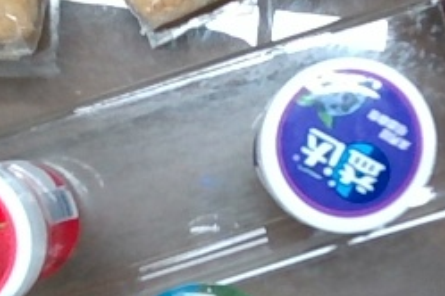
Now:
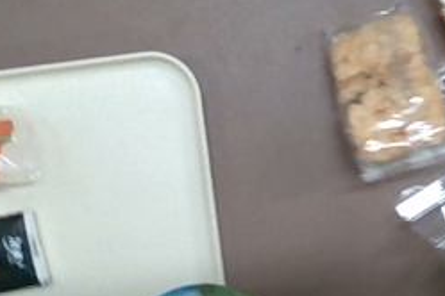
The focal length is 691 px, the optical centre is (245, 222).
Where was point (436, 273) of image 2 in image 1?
hidden
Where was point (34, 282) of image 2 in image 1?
out of view
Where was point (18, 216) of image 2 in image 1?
out of view
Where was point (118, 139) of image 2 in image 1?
out of view
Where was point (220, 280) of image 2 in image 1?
out of view
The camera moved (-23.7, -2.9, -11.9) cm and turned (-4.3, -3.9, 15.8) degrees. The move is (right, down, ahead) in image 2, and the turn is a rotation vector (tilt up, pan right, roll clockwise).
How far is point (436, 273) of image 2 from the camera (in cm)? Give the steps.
In image 1: hidden, so can't triangulate
Estimated depth ≈ 50.8 cm
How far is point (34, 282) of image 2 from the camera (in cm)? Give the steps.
In image 1: out of view, so can't triangulate
Estimated depth ≈ 48.6 cm
